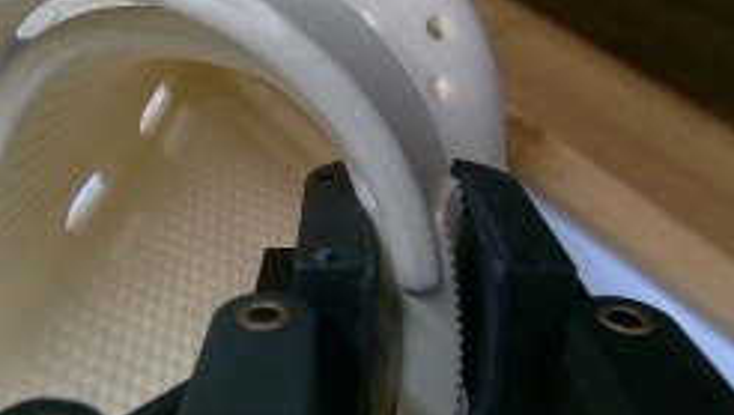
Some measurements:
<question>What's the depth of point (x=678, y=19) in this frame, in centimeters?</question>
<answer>27.9 centimeters or so.</answer>
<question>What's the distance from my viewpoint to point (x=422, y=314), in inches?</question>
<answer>3.3 inches.</answer>
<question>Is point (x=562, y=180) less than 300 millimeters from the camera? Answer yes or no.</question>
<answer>yes</answer>
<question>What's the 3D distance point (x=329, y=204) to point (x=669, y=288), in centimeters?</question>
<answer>The distance is about 16.2 centimeters.</answer>
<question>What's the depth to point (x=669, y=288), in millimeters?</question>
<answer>Roughly 212 millimeters from the viewpoint.</answer>
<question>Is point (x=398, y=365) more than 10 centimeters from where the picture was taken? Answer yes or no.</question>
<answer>no</answer>
